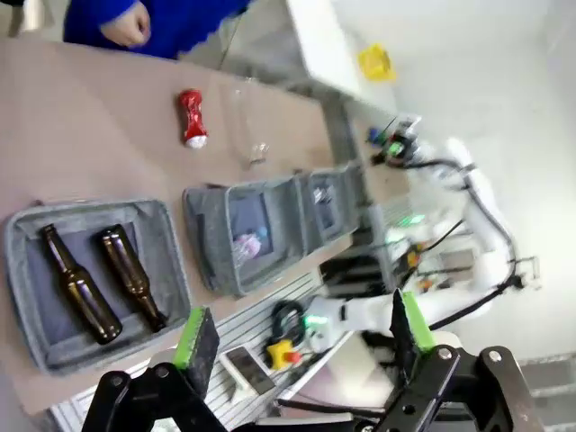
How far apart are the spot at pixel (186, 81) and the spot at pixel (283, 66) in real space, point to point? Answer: 1.626 m
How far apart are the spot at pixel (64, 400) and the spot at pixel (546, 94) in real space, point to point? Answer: 4.121 m
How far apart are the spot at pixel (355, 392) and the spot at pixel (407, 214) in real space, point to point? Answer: 1.944 m
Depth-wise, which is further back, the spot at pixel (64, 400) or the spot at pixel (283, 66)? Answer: the spot at pixel (283, 66)
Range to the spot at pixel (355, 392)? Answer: 1.167 m
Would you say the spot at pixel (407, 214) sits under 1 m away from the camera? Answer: no
